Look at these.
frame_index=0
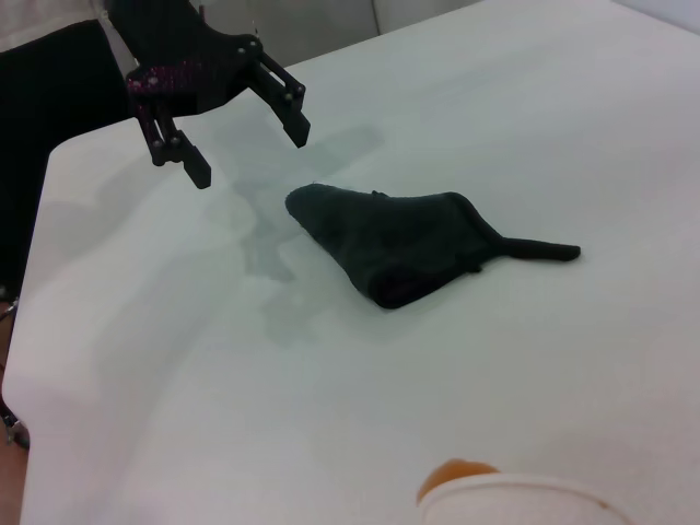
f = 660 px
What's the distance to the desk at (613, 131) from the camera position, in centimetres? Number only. 48
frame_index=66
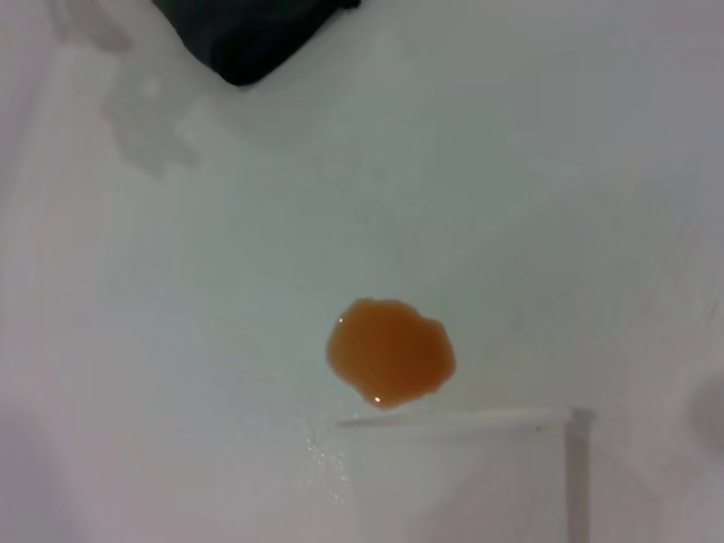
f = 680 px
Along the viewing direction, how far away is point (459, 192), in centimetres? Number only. 28
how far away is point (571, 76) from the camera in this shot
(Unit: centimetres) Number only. 28
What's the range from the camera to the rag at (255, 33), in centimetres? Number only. 29
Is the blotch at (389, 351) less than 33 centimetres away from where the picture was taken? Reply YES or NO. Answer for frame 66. YES
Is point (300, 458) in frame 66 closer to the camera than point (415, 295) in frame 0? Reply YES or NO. YES
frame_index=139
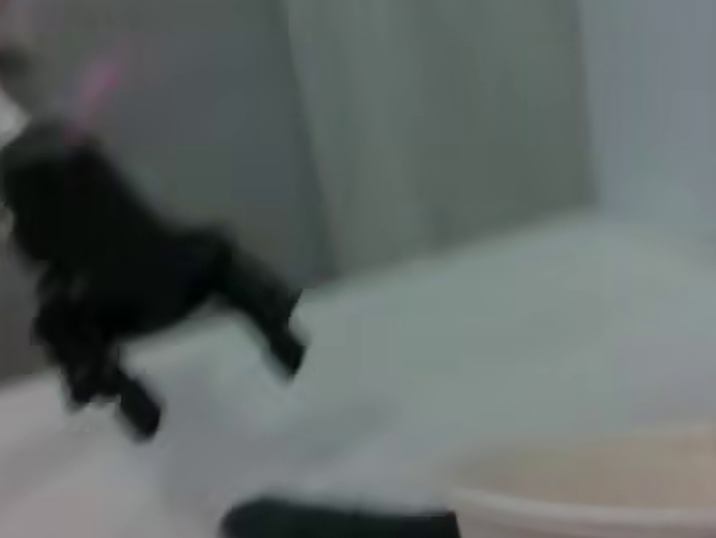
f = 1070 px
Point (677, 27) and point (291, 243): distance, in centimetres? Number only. 113
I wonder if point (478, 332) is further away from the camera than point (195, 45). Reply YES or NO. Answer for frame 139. NO
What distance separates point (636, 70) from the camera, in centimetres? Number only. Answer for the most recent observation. 76
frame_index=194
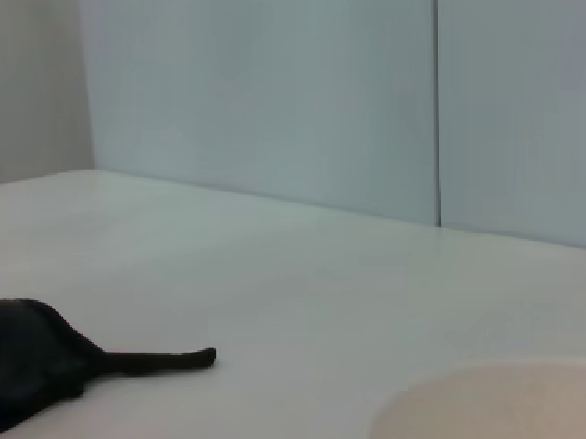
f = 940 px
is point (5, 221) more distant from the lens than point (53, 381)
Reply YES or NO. YES
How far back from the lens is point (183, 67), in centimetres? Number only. 73
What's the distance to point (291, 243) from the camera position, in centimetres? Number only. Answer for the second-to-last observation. 178
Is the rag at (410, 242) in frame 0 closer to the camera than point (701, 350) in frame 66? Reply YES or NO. NO
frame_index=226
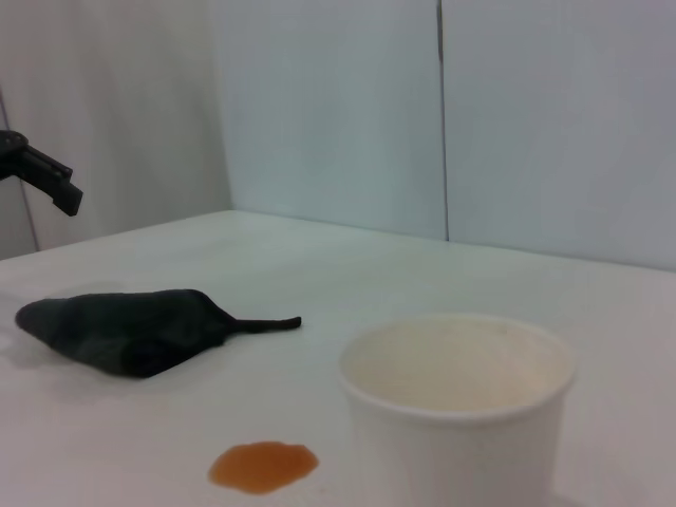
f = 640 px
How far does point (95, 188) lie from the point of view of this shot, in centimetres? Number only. 134
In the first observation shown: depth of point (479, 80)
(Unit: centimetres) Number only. 59
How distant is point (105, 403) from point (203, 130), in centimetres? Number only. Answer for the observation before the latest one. 39
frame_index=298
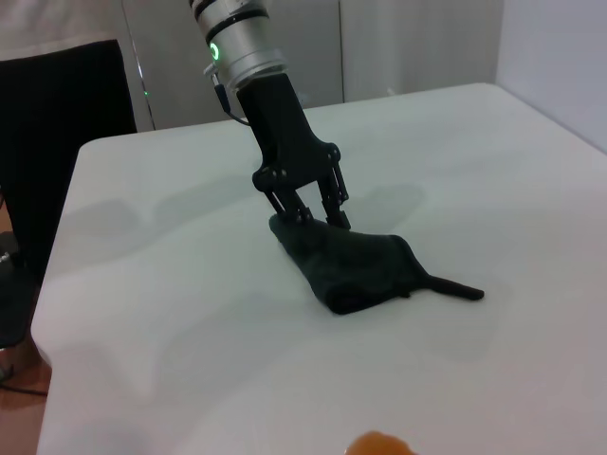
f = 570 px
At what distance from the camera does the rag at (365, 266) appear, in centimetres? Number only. 46
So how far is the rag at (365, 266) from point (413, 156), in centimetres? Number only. 24
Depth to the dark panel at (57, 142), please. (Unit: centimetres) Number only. 132
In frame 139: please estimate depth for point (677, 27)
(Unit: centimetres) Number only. 70
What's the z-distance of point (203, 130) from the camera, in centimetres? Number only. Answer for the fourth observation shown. 73
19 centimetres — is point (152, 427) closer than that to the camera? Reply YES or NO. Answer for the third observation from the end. NO
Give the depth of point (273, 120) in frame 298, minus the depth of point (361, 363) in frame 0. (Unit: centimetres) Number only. 8
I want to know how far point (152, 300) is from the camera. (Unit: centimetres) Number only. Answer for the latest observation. 47
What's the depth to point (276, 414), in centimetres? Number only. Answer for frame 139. 62
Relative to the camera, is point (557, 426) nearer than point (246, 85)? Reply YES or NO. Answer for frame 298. YES
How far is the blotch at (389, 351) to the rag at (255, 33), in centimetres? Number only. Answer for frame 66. 14
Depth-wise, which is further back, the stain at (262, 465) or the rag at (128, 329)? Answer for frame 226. rag
